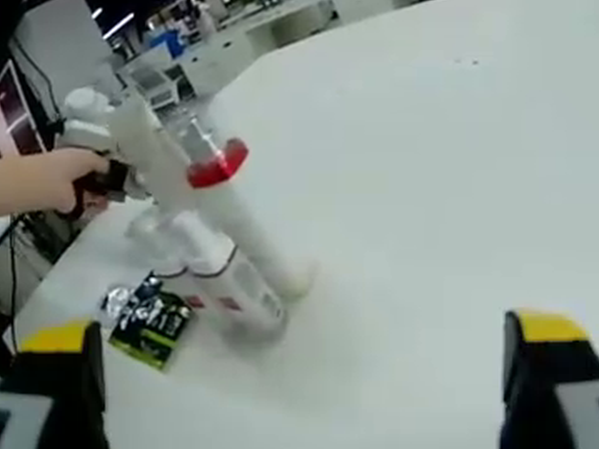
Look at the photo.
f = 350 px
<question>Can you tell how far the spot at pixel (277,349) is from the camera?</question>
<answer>24.8 centimetres</answer>
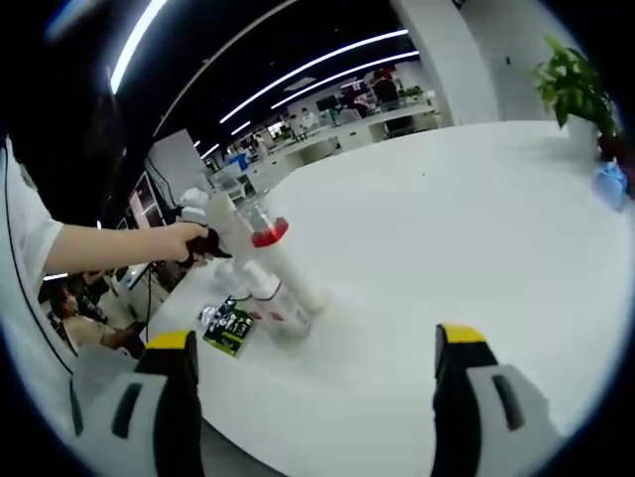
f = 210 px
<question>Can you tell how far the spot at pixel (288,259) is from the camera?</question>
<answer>22.1 centimetres</answer>
